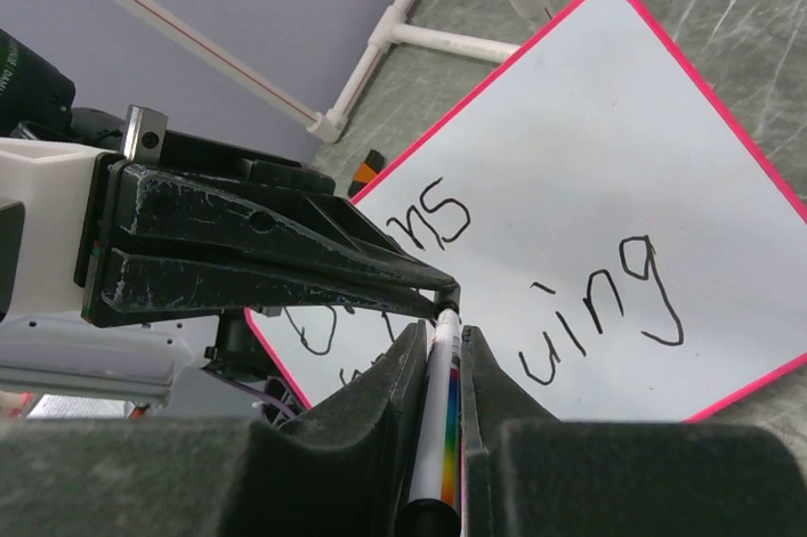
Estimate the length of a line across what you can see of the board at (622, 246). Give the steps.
Actual size: about 29.8 cm
Opposite edges: (480, 84), (750, 391)
Size in the image = sqrt((750 - 480)^2 + (391 - 84)^2) = 409 px
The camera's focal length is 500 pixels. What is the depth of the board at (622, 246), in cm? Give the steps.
Depth = focal length * actual size / size in the image = 500 * 29.8 / 409 = 36.4 cm
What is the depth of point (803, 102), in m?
0.419
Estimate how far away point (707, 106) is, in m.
0.335
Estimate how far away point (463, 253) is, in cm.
39.7
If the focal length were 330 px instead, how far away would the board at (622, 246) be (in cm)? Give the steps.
Depth = focal length * actual size / size in the image = 330 * 29.8 / 409 = 24.0 cm
